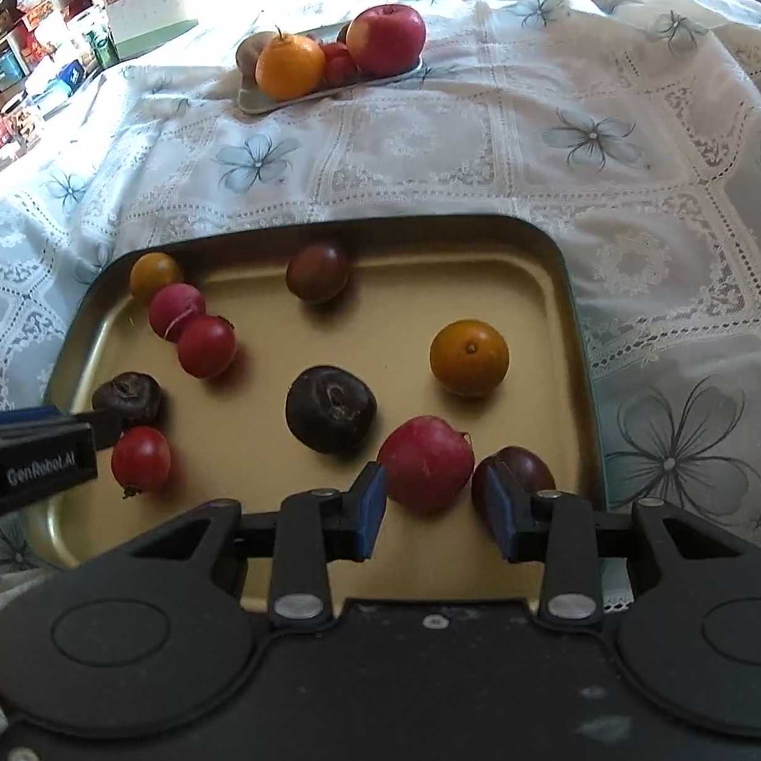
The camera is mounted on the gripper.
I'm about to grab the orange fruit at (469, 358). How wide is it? About 1.5 in
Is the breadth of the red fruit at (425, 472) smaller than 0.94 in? Nope
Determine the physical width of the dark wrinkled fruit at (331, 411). About 1.7 in
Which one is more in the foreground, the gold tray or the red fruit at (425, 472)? The red fruit
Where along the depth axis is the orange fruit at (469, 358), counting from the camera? About 8.3 in
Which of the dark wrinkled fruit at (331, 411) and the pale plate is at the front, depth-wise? The dark wrinkled fruit
